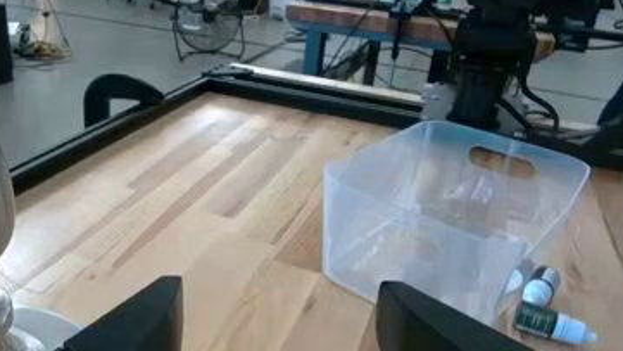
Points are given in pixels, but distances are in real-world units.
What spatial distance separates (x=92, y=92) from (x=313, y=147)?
0.942ft

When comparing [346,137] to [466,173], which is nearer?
[466,173]

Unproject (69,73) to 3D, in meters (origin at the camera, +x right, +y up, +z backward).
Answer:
(-1.576, 0.668, -3.522)

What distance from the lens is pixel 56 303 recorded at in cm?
34.7

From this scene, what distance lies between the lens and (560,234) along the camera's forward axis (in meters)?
0.520

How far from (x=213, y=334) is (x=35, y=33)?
409.4 centimetres

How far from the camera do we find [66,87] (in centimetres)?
328.4

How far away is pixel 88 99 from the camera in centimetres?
68.4

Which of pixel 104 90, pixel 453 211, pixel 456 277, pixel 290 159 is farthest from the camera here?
pixel 104 90

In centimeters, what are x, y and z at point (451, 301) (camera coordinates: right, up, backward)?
(9.1, -8.3, -37.6)

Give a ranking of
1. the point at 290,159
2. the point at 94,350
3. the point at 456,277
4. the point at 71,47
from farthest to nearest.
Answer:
the point at 71,47 → the point at 290,159 → the point at 456,277 → the point at 94,350

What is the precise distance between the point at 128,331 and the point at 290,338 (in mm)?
281

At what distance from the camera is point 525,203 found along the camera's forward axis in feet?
1.824

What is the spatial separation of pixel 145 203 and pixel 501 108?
486 mm

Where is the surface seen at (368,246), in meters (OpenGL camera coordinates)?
(0.038, -0.049, -0.393)

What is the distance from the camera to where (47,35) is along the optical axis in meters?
3.817

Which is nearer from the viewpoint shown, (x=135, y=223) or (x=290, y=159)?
(x=135, y=223)

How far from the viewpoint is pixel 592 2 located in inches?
20.65

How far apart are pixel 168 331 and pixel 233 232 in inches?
14.76

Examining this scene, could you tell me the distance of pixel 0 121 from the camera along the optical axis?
2722mm

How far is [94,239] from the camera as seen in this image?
0.421m

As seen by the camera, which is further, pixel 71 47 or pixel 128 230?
pixel 71 47

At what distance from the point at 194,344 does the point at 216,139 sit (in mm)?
347
